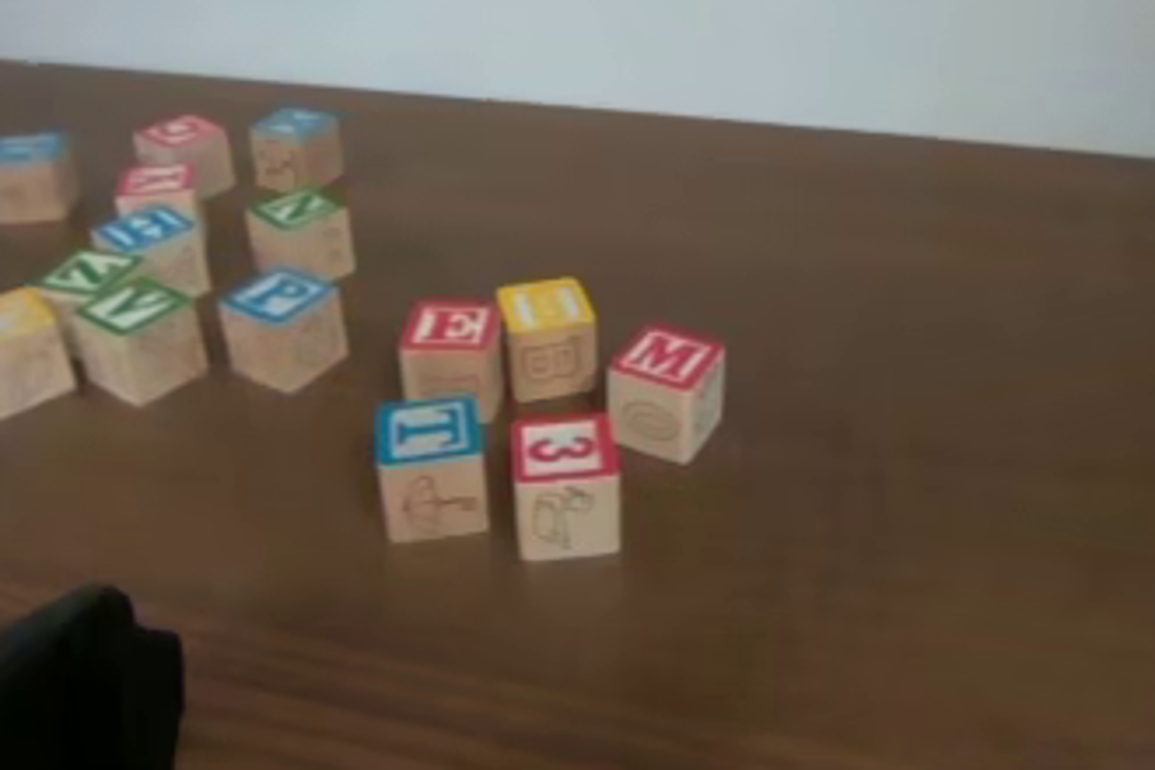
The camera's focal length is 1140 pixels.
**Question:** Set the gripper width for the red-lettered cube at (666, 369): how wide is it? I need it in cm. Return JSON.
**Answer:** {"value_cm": 4.0}

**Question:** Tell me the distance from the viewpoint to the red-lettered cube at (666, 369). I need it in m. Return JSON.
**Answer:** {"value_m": 0.378}

